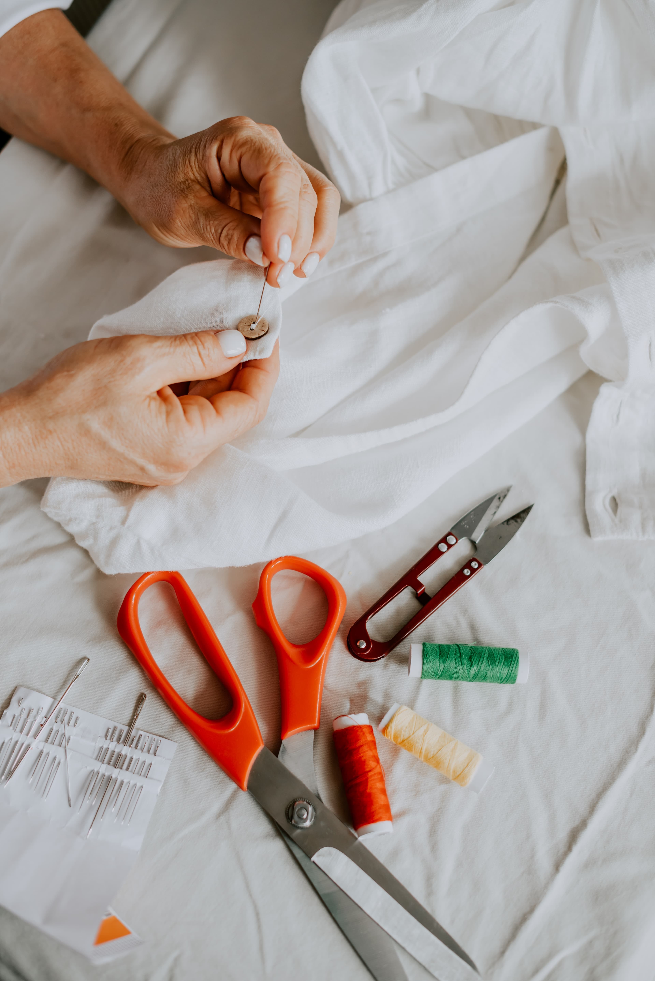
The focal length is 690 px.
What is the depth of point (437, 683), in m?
0.32
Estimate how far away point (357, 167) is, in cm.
35.9
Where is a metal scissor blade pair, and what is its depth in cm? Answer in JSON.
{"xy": [454, 584], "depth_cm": 32.3}
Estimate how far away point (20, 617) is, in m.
0.32
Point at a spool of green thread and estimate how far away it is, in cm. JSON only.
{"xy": [468, 663], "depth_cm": 30.4}
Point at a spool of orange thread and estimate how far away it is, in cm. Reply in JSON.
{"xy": [362, 774], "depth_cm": 28.8}
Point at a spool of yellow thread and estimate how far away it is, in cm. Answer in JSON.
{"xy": [435, 747], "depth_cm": 29.5}
